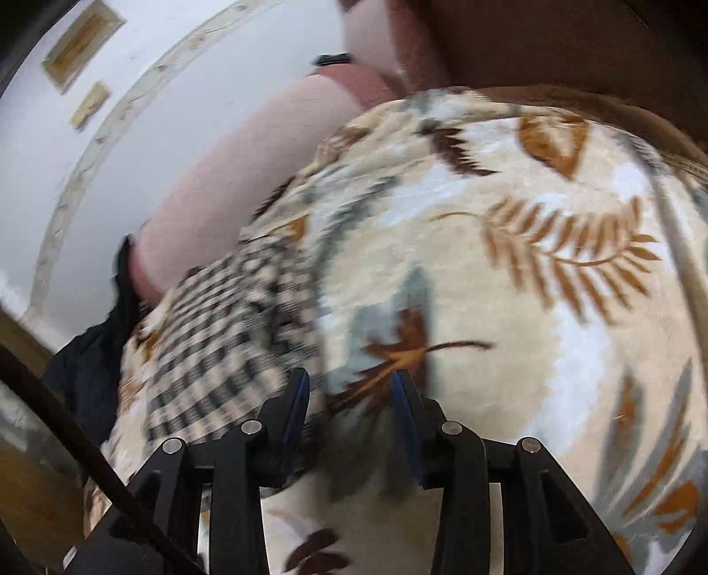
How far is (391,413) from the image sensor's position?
0.507 ft

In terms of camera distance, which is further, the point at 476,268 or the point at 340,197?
the point at 340,197

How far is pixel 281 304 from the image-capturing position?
21.2cm

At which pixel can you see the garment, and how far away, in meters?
(221, 336), 0.197 meters

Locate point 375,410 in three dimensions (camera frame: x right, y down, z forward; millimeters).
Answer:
(16, 68, 163)

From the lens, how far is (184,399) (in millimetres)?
189

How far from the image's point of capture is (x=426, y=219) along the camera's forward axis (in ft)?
0.69

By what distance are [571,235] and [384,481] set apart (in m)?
0.21

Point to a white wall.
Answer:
(132,110)

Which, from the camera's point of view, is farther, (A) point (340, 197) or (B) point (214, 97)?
(B) point (214, 97)

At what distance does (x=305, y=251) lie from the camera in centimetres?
33.0

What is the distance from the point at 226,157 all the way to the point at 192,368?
1.587ft

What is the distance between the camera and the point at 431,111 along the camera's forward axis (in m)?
0.32

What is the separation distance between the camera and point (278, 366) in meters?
0.17

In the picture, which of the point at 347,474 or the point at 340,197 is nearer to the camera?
the point at 347,474

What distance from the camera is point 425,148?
0.996ft

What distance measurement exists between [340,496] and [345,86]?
656 millimetres

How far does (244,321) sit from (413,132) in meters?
0.36

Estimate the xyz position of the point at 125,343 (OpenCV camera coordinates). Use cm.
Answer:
(-57.3, 10.0, 51.4)
